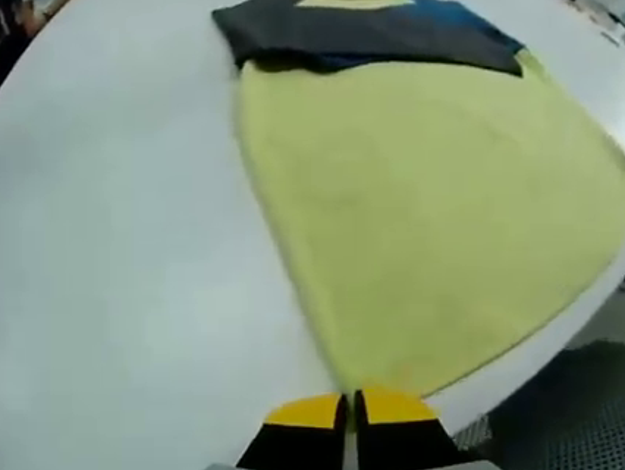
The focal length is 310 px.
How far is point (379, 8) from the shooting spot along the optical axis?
28.7 cm

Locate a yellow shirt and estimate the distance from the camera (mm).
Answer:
(430,206), 160 mm

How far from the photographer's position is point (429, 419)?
78mm

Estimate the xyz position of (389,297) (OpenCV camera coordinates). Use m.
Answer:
(0.035, 0.028, 0.137)

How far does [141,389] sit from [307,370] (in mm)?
79

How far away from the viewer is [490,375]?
119mm

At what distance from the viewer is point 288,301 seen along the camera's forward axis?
13.6 cm

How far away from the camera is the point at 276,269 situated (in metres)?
0.14

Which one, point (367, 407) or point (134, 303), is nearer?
point (367, 407)

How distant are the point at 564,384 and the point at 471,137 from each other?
6.69 inches

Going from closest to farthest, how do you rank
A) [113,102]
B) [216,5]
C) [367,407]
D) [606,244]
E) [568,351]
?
[367,407]
[568,351]
[606,244]
[113,102]
[216,5]

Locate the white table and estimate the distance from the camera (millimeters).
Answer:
(94, 235), 149 millimeters

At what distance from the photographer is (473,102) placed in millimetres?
210

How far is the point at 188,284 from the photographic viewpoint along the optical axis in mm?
139

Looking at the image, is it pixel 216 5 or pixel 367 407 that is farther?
pixel 216 5

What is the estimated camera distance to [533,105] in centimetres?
22.2

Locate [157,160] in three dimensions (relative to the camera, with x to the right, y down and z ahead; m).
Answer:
(-0.097, -0.046, 0.173)

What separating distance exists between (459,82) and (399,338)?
0.712 ft

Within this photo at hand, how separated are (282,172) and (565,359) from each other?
0.19m
